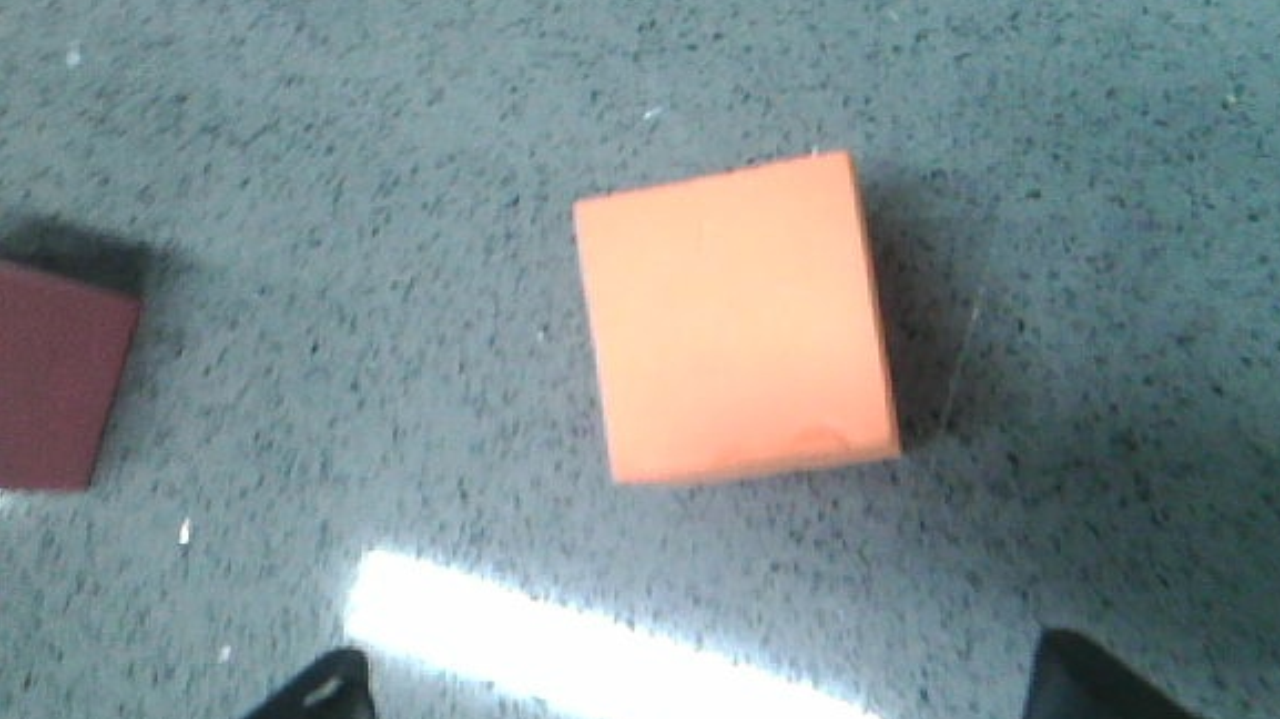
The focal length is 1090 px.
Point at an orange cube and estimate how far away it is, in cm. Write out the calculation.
Position in the image: (733, 296)
Opposite edges: (714, 177), (758, 473)
Span in pixels = √((758 − 714)² + (473 − 177)²) = 299 px
Physical span ≈ 6.2 cm
Distance = focal length × physical span ÷ span in pixels = 1090 × 6.2 ÷ 299 = 22.6 cm
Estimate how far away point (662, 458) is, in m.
0.226
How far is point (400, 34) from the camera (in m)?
0.307
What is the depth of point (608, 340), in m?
0.230
